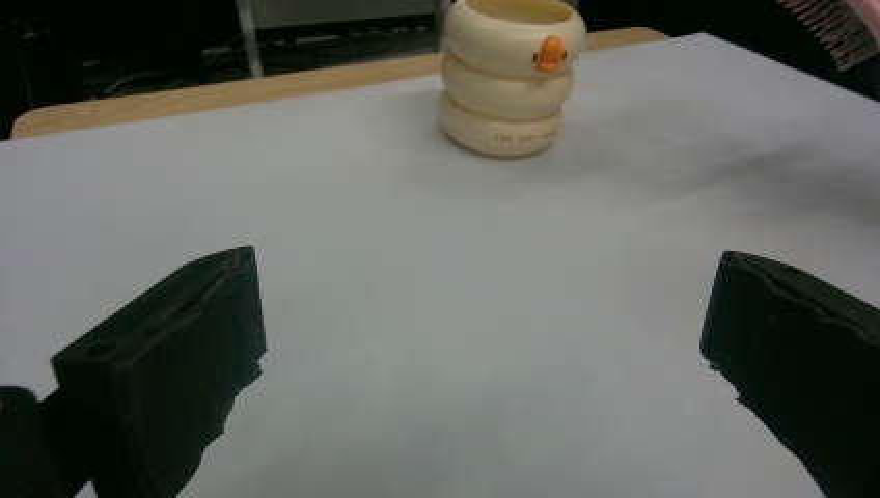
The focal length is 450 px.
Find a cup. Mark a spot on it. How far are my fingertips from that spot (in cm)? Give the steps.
Where the fingertips would meet: pixel (481, 275), depth ≈ 11.2 cm
Cup: pixel (509, 79), depth ≈ 31.2 cm
Ahead = object depth - fingertip depth = 31.2 - 11.2 = 20.0 cm
Right of the fingertips ≈ 3.9 cm
Down from the fingertips ≈ -12.4 cm
Total distance = √(ahead² + right² + down²) = √(20.0² + 3.9² + (-12.4)²) = 23.9 cm
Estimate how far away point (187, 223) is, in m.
0.277
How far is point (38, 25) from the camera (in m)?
1.406
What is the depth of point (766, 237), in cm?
31.2
